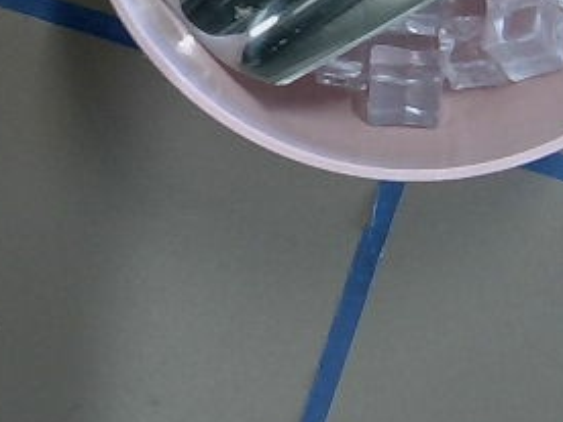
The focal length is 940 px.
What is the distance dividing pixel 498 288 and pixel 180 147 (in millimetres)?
140

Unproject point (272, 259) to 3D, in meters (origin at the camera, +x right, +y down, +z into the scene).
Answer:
(-0.004, 0.019, 0.384)

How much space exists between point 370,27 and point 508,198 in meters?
0.122

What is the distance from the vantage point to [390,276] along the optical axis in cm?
38.8

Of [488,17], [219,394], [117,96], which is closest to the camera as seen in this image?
[488,17]

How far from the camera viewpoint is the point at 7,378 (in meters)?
0.384

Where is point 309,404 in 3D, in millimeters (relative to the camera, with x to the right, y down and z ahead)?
(11, 78, 395)

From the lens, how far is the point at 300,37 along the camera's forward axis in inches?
11.84

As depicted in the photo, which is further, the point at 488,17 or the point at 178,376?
the point at 178,376

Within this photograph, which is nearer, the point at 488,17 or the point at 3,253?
the point at 488,17

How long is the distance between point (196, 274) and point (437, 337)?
0.329 ft

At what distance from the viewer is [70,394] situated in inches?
15.24

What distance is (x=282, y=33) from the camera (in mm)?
302

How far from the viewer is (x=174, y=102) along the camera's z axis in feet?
1.214

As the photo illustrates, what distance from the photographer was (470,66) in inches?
13.00

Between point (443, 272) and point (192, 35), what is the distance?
150mm

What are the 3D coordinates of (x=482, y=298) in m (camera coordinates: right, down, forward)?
(0.080, 0.035, 0.392)

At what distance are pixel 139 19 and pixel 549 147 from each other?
12.7 centimetres

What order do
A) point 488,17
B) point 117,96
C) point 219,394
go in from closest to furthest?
point 488,17 → point 117,96 → point 219,394

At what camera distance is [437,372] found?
39.6 cm

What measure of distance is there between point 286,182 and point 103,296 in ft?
0.286

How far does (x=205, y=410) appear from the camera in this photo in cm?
39.2
